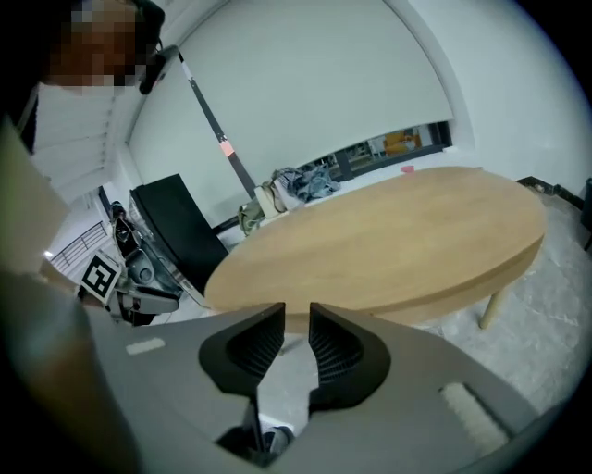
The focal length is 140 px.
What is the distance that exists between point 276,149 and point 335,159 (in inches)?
18.23

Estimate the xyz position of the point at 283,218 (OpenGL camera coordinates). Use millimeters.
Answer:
(-66, 75, -637)

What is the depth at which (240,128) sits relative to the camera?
0.942m

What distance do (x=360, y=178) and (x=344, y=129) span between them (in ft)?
1.167

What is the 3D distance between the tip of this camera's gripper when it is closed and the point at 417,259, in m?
0.182

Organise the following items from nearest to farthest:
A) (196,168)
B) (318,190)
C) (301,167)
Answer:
(318,190)
(301,167)
(196,168)

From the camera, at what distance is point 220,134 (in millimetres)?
980

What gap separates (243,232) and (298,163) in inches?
27.73

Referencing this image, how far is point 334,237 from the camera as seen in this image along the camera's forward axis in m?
0.308

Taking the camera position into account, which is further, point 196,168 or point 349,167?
point 196,168

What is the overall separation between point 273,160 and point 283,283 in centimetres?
106.8

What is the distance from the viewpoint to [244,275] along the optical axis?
0.340 m

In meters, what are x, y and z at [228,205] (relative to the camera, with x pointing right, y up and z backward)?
(-0.689, 0.292, -1.297)

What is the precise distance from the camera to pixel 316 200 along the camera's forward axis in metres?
0.901

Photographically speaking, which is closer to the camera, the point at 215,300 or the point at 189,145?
the point at 215,300

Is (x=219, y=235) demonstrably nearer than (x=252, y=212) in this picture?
No

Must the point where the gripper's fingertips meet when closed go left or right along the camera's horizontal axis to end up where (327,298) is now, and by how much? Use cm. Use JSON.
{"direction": "right", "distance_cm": 4.9}

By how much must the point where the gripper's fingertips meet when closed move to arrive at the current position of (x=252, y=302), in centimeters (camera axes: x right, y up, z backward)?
(-7.8, -7.3, -13.0)

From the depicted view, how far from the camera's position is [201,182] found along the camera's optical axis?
1220 mm

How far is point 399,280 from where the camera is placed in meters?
0.151

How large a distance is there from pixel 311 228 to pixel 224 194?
3.896ft

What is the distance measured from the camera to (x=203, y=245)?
90.4 centimetres

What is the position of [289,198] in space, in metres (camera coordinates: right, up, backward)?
(-0.055, 0.221, -0.847)

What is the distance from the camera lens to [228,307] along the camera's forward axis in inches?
9.85

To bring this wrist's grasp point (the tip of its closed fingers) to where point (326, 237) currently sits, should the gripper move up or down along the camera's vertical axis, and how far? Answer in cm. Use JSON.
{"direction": "up", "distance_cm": 4.6}

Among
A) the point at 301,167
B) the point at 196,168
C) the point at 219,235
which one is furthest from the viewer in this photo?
the point at 219,235

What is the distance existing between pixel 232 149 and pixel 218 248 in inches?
34.55
